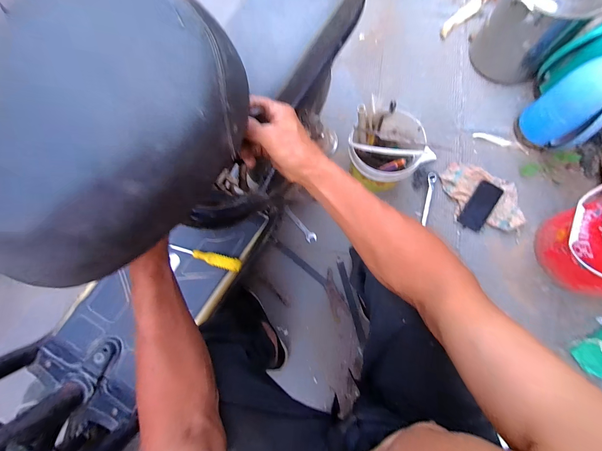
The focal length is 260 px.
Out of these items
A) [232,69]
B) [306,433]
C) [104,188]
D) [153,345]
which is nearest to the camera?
[104,188]

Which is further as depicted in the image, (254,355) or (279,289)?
(279,289)

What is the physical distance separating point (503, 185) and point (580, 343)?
520 millimetres

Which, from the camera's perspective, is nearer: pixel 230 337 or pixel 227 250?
pixel 230 337

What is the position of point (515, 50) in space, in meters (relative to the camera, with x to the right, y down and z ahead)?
(0.740, -0.604, 0.909)

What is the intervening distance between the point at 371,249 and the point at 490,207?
73.1 cm

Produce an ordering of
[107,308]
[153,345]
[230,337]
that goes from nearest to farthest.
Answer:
[153,345]
[230,337]
[107,308]

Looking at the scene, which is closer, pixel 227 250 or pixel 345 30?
pixel 345 30

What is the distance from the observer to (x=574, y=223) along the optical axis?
692 mm

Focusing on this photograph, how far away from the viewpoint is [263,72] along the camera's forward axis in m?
0.414

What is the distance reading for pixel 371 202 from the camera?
33.2 cm

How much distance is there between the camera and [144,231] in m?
0.256

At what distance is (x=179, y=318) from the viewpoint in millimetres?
356

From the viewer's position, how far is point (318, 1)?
40.9cm

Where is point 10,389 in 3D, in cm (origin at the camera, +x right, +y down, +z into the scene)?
(-63.7, 36.0, 57.8)

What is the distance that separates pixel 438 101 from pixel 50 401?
1.319 m

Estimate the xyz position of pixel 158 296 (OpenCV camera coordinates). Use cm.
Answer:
(-18.5, 9.2, 34.2)

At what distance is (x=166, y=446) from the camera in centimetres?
29.0

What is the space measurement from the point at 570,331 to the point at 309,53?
1082mm

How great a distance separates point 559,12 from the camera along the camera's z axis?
73.9 cm

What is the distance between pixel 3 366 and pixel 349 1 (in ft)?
2.898

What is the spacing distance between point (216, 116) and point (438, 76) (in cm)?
104.5

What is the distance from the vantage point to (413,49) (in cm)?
103.2
